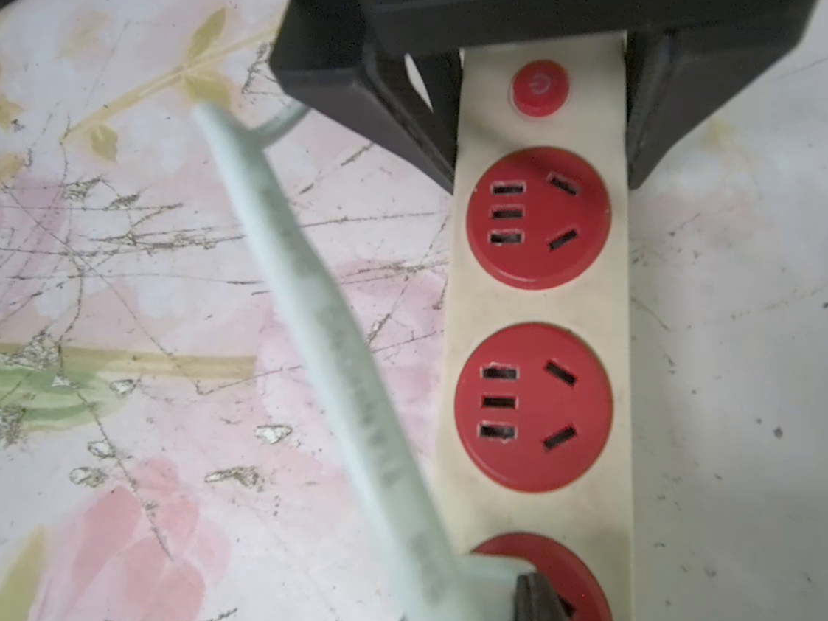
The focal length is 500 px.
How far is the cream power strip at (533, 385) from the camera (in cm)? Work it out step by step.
True span ≈ 4.3 cm
Edges: (442, 387), (630, 384)
Span in pixels = √((630 - 442)² + (387 - 384)²) = 188 px
Depth = focal length × true span / span in pixels = 500 × 4.3 / 188 = 11.4 cm
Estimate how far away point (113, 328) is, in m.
0.185
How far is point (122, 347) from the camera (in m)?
0.182
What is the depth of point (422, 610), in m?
0.068
